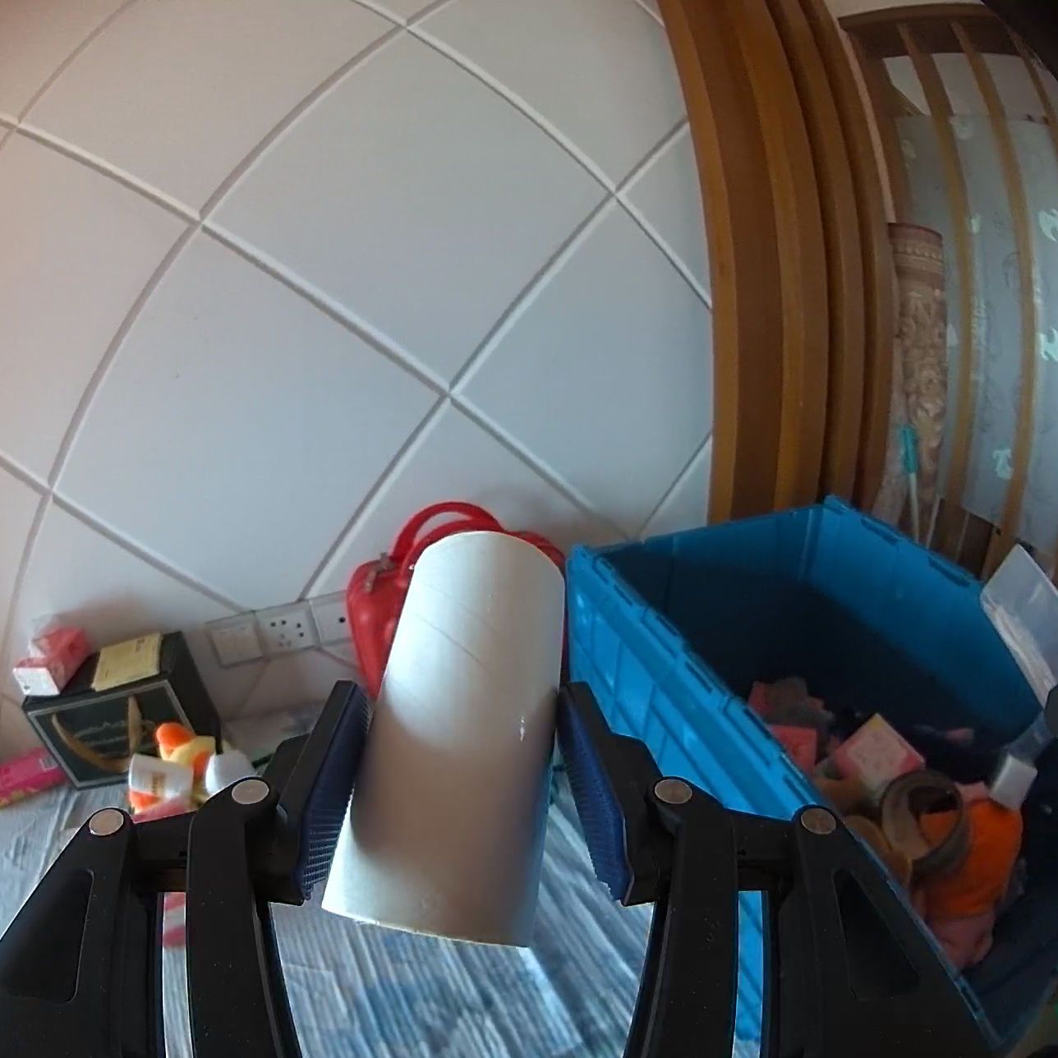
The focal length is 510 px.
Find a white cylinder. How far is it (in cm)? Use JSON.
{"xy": [439, 850], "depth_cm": 8.3}
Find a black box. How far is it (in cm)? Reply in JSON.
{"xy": [83, 724], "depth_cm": 54.9}
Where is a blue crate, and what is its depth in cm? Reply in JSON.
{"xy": [822, 595], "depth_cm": 57.4}
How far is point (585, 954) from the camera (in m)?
0.384
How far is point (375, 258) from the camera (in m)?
0.568
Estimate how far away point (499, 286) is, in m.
0.629
